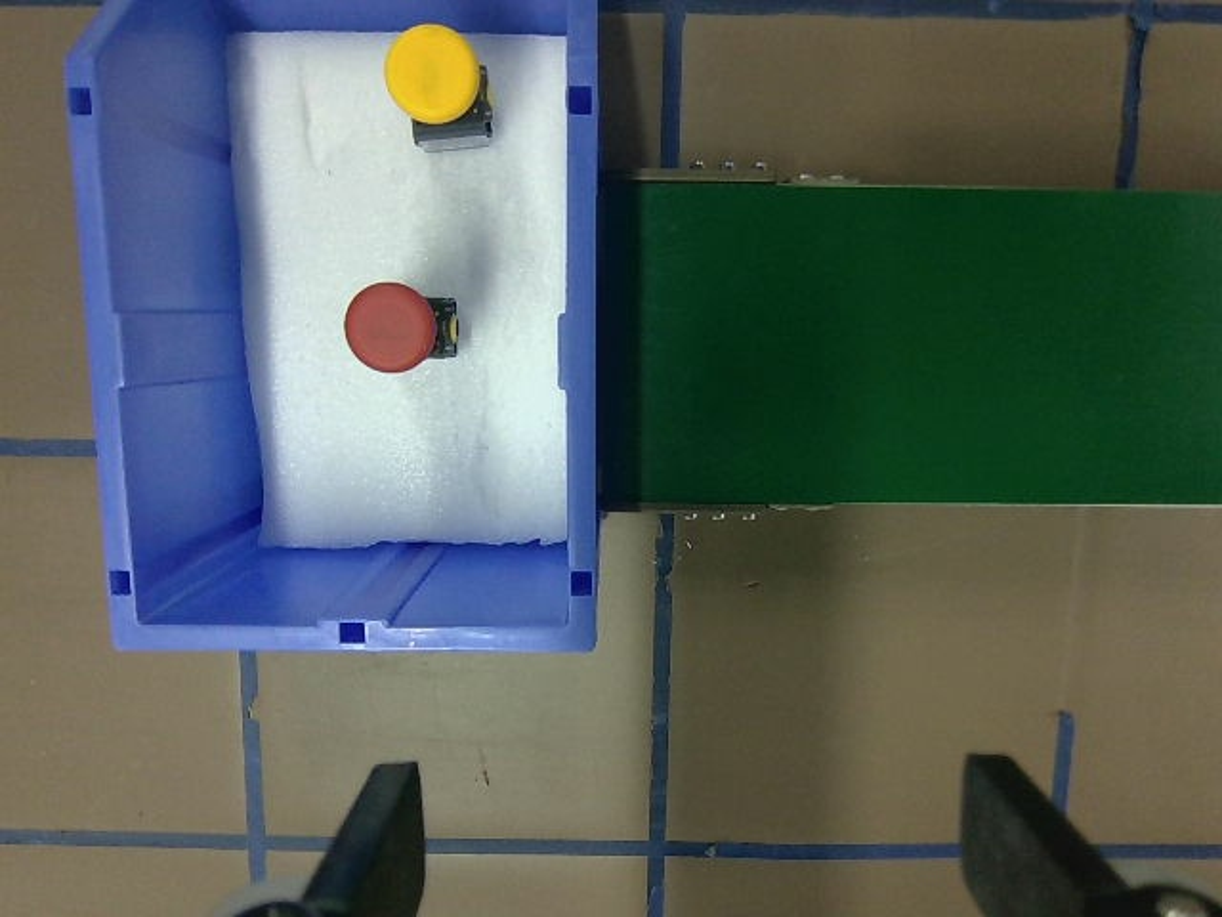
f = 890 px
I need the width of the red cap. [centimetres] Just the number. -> 3.8
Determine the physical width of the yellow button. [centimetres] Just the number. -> 3.8
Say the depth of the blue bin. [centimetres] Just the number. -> 41.0
